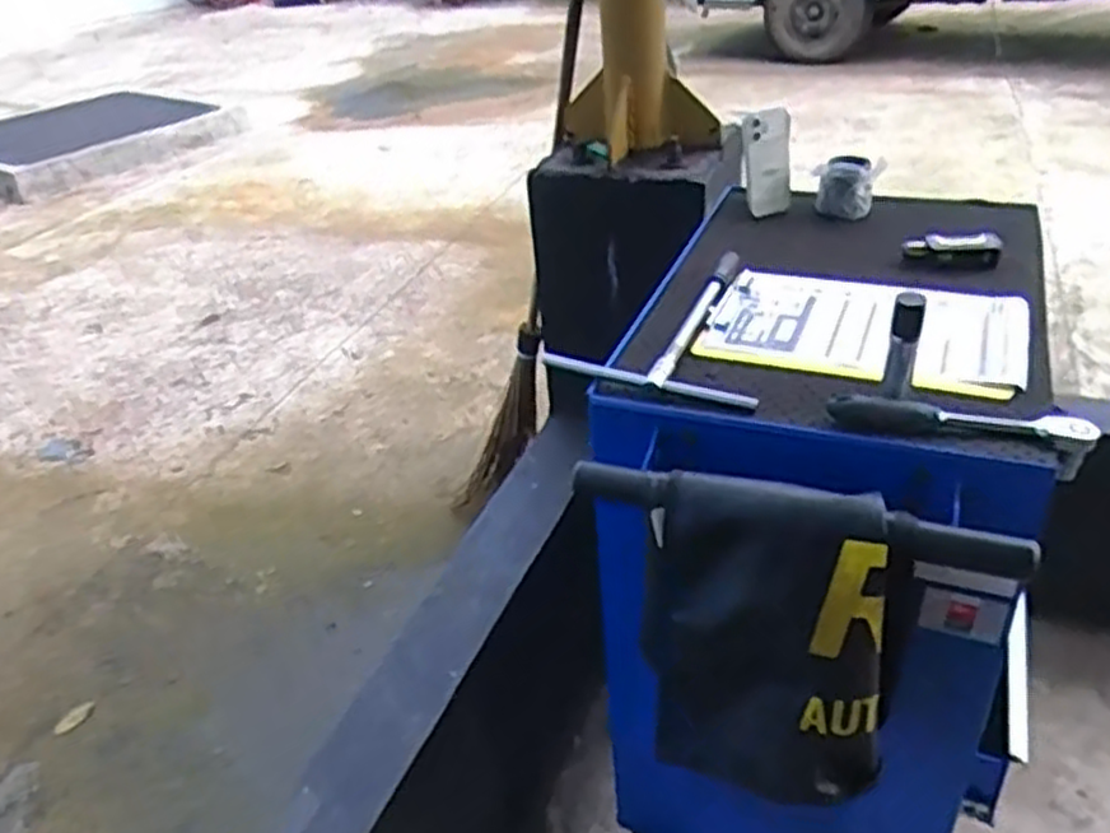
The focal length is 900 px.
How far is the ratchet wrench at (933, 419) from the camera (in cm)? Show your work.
Opposite edges: (826, 408), (1100, 436)
Actual size across the view: about 26.4 cm
Apparent size = sqrt((1100 - 826)^2 + (436 - 408)^2) = 275 px
Distance from the camera = focal length * actual size / apparent size = 900 * 26.4 / 275 = 86.4 cm
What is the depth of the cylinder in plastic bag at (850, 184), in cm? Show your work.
Opposite edges: (820, 167), (886, 167)
Actual size across the view: about 9.4 cm
Apparent size = 886 - 820 = 66 px
Distance from the camera = focal length * actual size / apparent size = 900 * 9.4 / 66 = 128.2 cm
